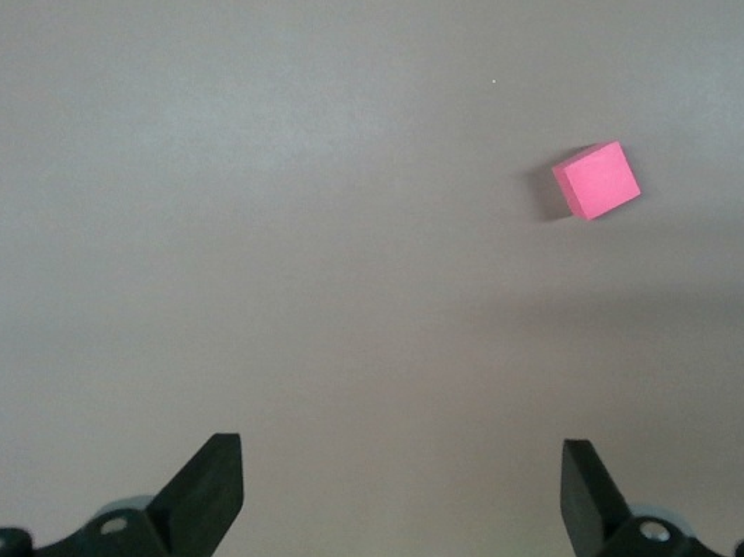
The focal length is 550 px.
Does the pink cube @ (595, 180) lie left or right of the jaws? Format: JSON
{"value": "right"}

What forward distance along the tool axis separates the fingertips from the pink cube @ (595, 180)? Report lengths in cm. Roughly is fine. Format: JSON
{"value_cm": 39}

